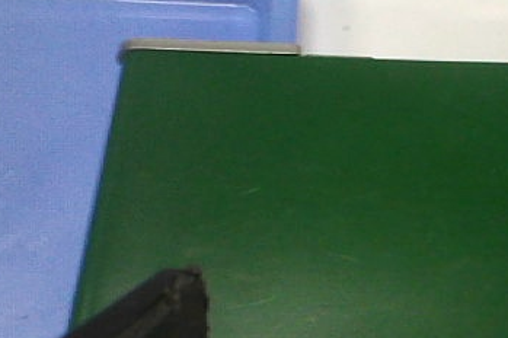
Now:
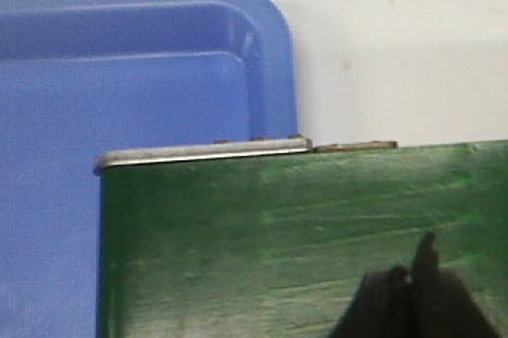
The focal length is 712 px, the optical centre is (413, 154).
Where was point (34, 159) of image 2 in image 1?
[69, 72]
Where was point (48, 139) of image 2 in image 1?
[84, 57]
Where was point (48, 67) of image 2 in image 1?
[93, 3]
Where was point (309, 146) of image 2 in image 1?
[298, 52]
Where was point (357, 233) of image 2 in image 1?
[330, 122]
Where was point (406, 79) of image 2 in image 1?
[397, 43]
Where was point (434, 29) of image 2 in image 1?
[426, 7]
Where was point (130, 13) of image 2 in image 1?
out of view
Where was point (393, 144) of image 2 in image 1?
[370, 59]
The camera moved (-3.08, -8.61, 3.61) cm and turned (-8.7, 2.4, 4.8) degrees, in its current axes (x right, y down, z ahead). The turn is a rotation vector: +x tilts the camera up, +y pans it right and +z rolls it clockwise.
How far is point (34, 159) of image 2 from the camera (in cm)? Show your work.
Match in image 1: (69, 72)
Lens distortion: small
Without the rotation = (69, 72) rotated by (8.7, -2.4, -4.8) degrees = (11, -11)
Disparity in y = -11 - 159 = -170 px
Pixels from centre = -11 - 154 = -165 px
Depth = (focal length * move down - pixels from centre * move ahead) / disparity = (712 * (-8.61) - (-165) * 3.61) / (-170) = (-6130.32 - (-595.65)) / (-170) = -5534.67 / (-170) = 32.6 cm
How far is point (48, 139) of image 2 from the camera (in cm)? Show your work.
Match in image 1: (84, 57)
Lens distortion: small
Without the rotation = (84, 57) rotated by (8.7, -2.4, -4.8) degrees = (24, -28)
Disparity in y = -28 - 139 = -167 px
Pixels from centre = -28 - 154 = -182 px
Depth = (focal length * move down - pixels from centre * move ahead) / disparity = (712 * (-8.61) - (-182) * 3.61) / (-167) = (-6130.32 - (-657.02)) / (-167) = -5473.3 / (-167) = 32.8 cm
